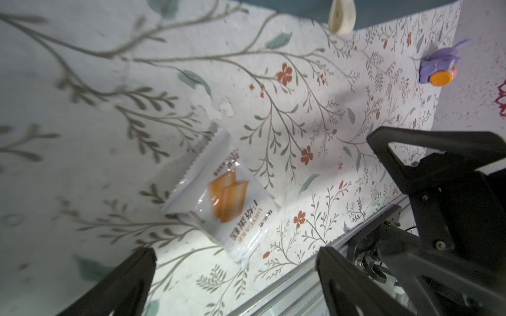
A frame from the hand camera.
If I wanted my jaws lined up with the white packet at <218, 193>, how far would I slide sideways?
1.5 centimeters left
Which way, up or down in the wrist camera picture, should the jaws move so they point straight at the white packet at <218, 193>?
up
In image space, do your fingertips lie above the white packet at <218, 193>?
no
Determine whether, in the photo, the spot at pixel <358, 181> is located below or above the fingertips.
above
